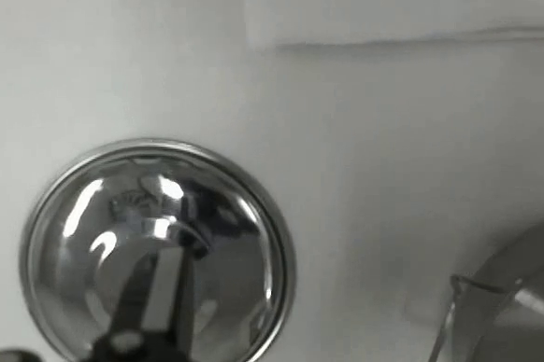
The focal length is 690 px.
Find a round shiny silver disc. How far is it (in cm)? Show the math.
Position in the image: (152, 195)
Endpoints: (23, 239), (294, 271)
Size in the image = √((294 − 23)² + (271 − 239)²) = 273 px
Real size ≈ 9.2 cm
Distance = focal length × real size ÷ size in the image = 690 × 9.2 ÷ 273 = 23.3 cm
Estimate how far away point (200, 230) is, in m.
0.23
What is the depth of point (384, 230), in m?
0.23
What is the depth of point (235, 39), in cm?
21.1
